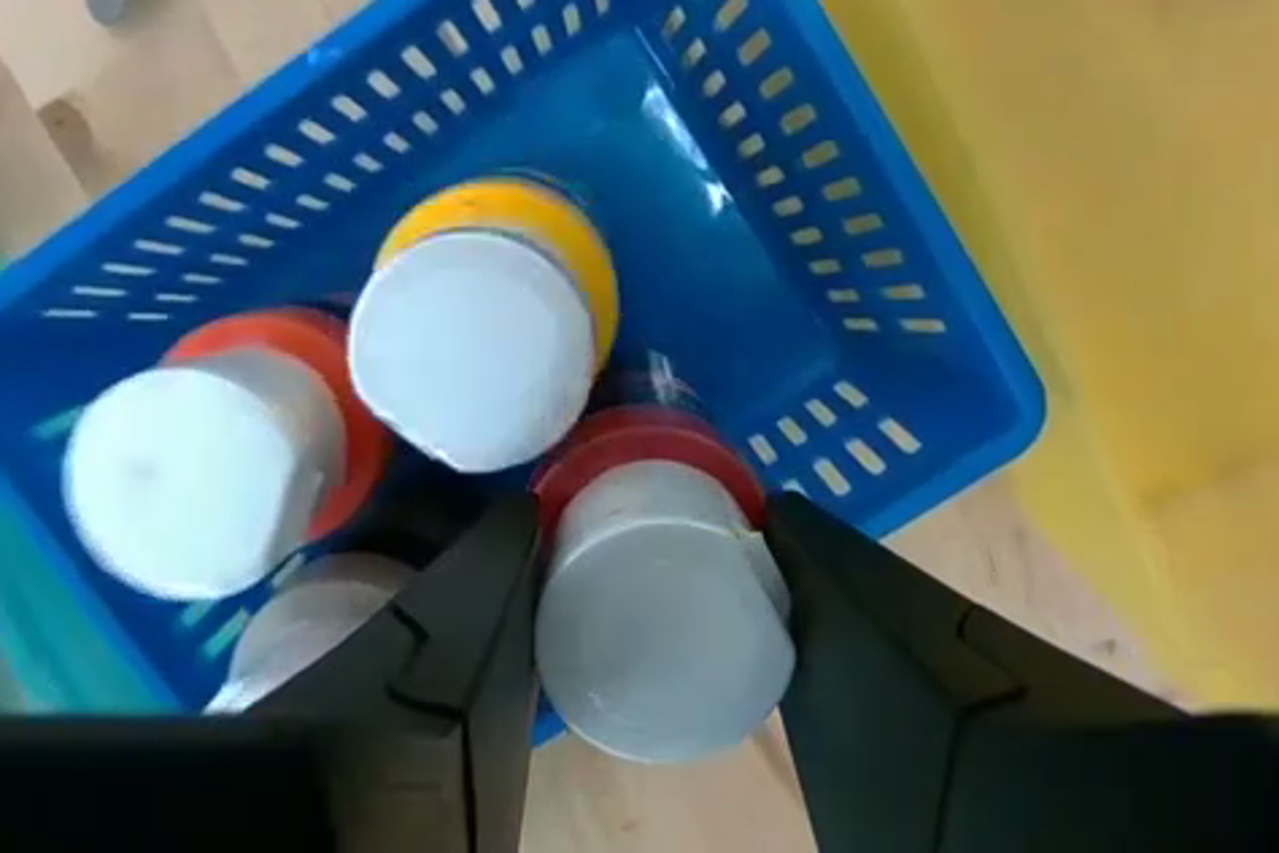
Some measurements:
Operator: Is the white cap at <473, 336> wider than what fits between fingers that open to 40 millimetres? Answer yes or no.
Robot: No
Operator: Up or down in the image: which way must the blue basket at <605, 52> move to reach the white cap at <473, 336>?
Robot: Down
Operator: The white cap at <473, 336> is the target. Does the blue basket at <605, 52> need to go farther from the camera or closer to it to reach it? Answer with one word.
Robot: Closer
